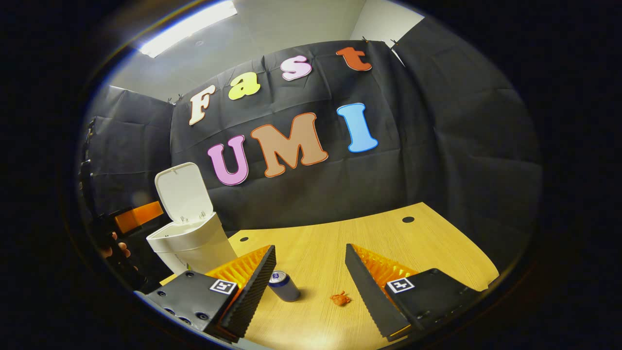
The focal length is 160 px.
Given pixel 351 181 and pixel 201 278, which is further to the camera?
pixel 351 181

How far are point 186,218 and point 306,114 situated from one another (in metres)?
0.747

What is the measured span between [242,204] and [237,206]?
0.038 meters

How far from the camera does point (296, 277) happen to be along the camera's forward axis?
429mm

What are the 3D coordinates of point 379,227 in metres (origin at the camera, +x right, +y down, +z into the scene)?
(0.321, 0.183, 0.619)

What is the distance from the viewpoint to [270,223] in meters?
0.902

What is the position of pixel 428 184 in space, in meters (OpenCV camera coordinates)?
(0.709, -0.037, 0.717)

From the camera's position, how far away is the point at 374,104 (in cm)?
67.0

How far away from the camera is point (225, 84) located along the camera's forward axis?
755 mm

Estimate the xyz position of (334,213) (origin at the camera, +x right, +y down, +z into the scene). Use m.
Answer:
(0.157, 0.140, 0.833)

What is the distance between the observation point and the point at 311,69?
2.171 feet

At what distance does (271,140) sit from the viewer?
791mm

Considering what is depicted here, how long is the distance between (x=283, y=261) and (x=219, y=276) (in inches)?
19.88

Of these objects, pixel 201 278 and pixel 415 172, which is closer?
pixel 201 278

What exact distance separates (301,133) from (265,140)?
196 mm

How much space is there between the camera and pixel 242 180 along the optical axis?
86.5 centimetres

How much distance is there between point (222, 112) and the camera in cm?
80.2

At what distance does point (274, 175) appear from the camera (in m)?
0.832

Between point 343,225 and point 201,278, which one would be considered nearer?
point 201,278

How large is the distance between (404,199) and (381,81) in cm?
76.8

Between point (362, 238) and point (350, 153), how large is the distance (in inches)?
17.95
